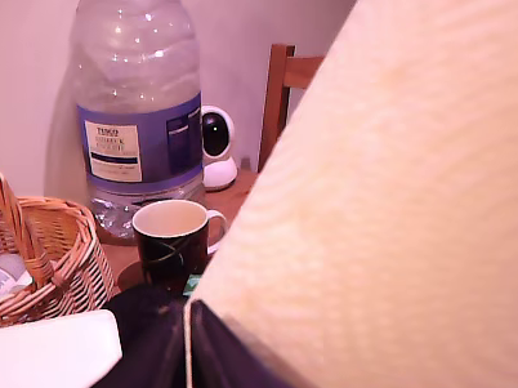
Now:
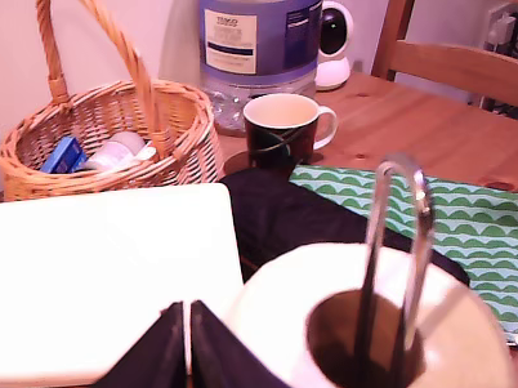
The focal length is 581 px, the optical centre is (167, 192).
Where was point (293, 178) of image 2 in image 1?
[187, 290]
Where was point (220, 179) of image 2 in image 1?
[110, 301]
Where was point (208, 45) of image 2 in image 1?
[91, 156]
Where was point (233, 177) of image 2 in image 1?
[125, 295]
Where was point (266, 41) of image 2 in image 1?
[148, 149]
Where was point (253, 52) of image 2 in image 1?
[137, 160]
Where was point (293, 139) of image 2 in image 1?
[184, 247]
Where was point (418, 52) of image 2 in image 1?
hidden
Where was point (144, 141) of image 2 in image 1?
[25, 265]
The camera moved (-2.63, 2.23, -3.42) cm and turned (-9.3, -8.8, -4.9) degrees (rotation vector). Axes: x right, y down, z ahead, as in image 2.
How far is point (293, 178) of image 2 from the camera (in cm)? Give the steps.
In image 1: (187, 290)
Lens distortion: small
With the camera's turn undone = (187, 290) rotated by (9.3, 8.8, 4.9) degrees = (272, 201)
Parallax in y = 201 - 178 = 23 px
Pixels from centre = 201 - 192 = 9 px
Depth = (focal length · move down - pixels from centre · move ahead) / parallax = (581 · 2.23 - 9 · (-3.42)) / 23 = (1295.63 - (-30.78)) / 23 = 1326.41 / 23 = 57.7 cm
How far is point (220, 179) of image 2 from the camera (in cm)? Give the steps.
In image 1: (110, 301)
Lens distortion: small
With the camera's turn undone = (110, 301) rotated by (9.3, 8.8, 4.9) degrees = (195, 204)
Parallax in x = 195 - 220 = -25 px
Pixels from centre = 195 - 167 = 28 px
Depth = (focal length · move right - pixels from centre · move ahead) / parallax = (581 · (-2.63) - 28 · (-3.42)) / (-25) = (-1528.03 - (-95.76)) / (-25) = -1432.27 / (-25) = 57.3 cm
